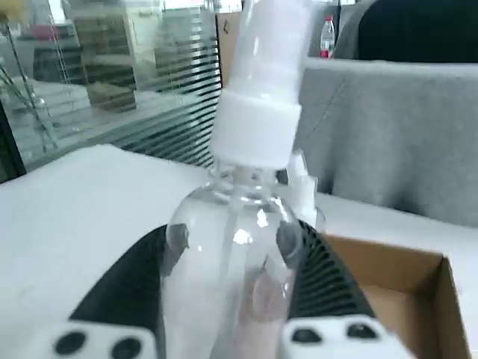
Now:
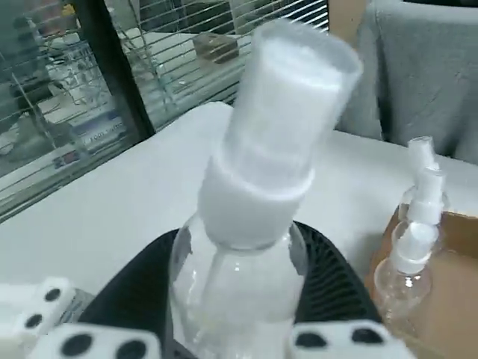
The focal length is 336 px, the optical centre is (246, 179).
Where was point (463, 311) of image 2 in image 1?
hidden
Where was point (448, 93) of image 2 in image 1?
[322, 133]
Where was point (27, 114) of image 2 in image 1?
out of view
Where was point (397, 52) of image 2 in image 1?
hidden
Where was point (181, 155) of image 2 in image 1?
[57, 201]
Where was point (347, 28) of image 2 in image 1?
hidden
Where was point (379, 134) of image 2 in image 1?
hidden
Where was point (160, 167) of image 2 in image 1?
[28, 215]
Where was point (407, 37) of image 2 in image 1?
hidden
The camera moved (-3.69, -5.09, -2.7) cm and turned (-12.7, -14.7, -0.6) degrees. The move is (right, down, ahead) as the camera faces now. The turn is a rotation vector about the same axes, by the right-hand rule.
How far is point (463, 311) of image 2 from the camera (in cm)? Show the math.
Same point in image 1: hidden, so can't triangulate
Depth by eye ~ 31.3 cm
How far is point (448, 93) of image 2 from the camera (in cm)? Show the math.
Same point in image 1: (322, 133)
Lens distortion: small
Corrected for the turn = (322, 133) rotated by (12.7, 14.7, 0.6) degrees = (430, 45)
Disparity in y = 45 - 93 = -48 px
Pixels from centre = 45 - 179 = -134 px
Depth = (focal length * move down - pixels from centre * move ahead) / disparity = (336 * (-5.09) - (-134) * (-2.7)) / (-48) = (-1710.24 - 361.8) / (-48) = -2072.04 / (-48) = 43.2 cm
